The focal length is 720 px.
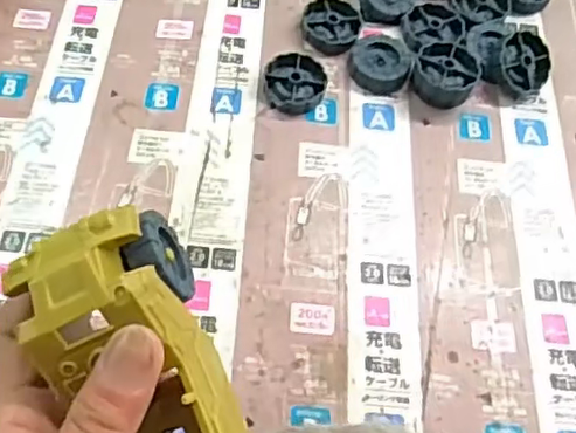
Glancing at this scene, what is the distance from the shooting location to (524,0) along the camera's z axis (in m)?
0.49

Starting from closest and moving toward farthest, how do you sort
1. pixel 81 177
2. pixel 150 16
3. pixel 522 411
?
pixel 522 411, pixel 81 177, pixel 150 16

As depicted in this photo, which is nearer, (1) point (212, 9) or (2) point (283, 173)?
(2) point (283, 173)

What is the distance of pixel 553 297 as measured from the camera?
400 mm

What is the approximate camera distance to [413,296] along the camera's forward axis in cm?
39.1

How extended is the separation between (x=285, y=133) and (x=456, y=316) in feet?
0.47

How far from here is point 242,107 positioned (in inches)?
17.21

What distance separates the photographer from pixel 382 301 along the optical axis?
0.39m

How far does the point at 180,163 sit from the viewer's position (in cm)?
41.5

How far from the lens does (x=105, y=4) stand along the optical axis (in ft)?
1.55

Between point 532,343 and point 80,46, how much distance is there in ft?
1.06

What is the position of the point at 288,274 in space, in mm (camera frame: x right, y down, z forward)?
(0, 31, 390)

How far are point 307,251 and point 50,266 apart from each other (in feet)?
0.57

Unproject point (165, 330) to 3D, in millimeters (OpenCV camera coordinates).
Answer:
(-43, 40, 251)

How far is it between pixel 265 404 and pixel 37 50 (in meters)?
0.27

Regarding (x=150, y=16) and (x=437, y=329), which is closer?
(x=437, y=329)

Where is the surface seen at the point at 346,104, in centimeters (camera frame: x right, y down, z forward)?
(3.6, -7.0, 44.7)

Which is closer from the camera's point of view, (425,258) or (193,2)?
(425,258)

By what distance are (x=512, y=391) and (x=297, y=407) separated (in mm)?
111

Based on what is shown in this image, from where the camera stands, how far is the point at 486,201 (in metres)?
0.42

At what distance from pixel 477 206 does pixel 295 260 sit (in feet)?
0.38

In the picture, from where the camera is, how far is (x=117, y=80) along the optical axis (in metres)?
0.44

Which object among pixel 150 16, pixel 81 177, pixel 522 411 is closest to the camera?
pixel 522 411
